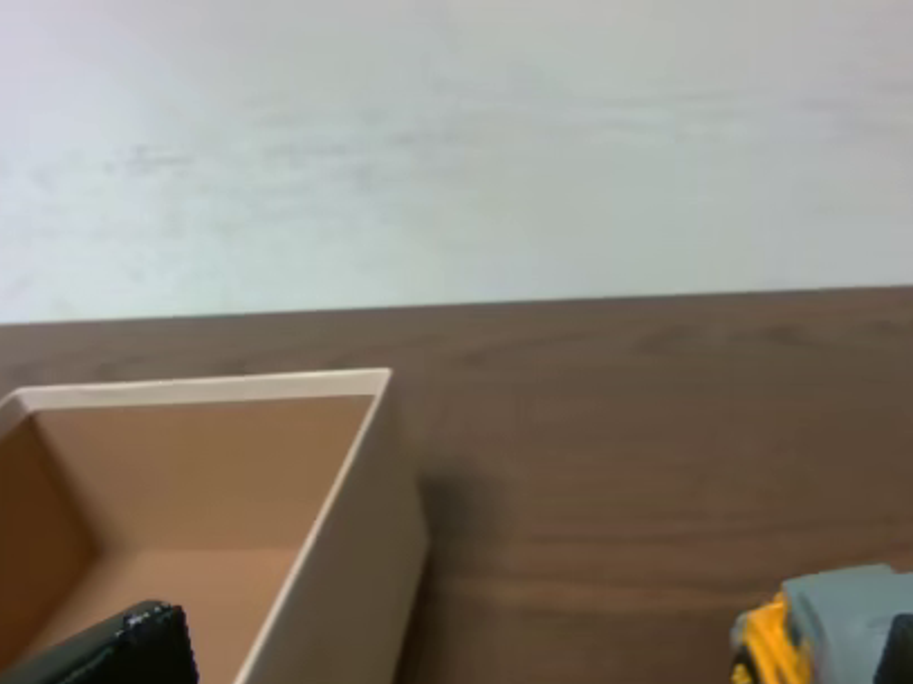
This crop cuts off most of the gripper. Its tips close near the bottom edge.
| the yellow toy truck at pixel (808, 640) L/R of the gripper | right |
| the yellow toy truck at pixel (808, 640) along-axis offset from fingertips | 10 centimetres |
